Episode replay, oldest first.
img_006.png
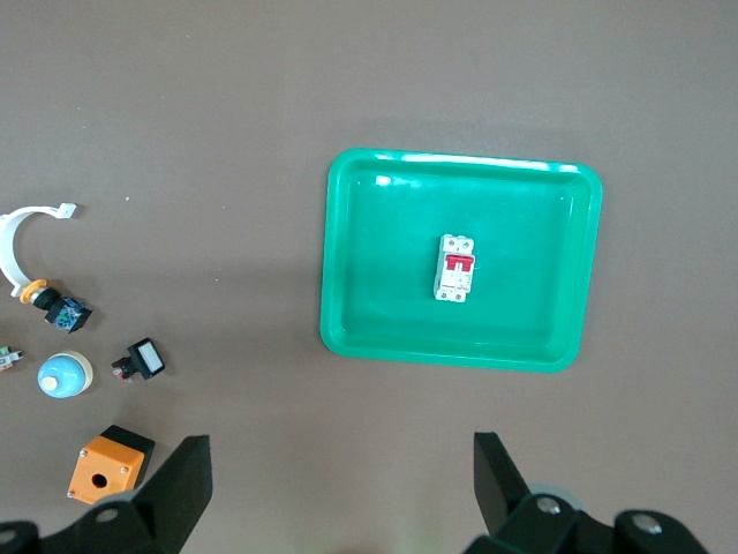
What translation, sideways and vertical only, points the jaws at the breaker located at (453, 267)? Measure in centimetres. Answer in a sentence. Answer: Before approaching the breaker located at (453, 267), the arm must first move 10.9 centimeters to the right and 3.2 centimeters up.
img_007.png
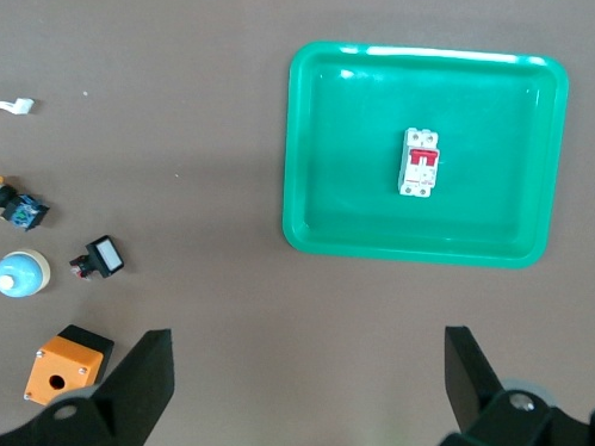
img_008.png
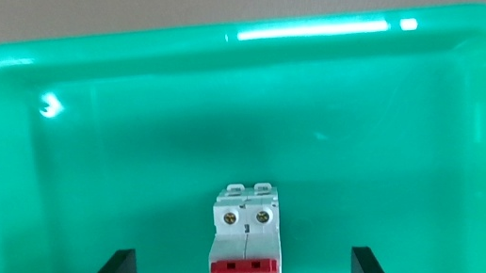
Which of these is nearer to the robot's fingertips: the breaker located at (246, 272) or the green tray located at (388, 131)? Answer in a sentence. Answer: Of the green tray located at (388, 131) and the breaker located at (246, 272), the fingertips are closer to the breaker.
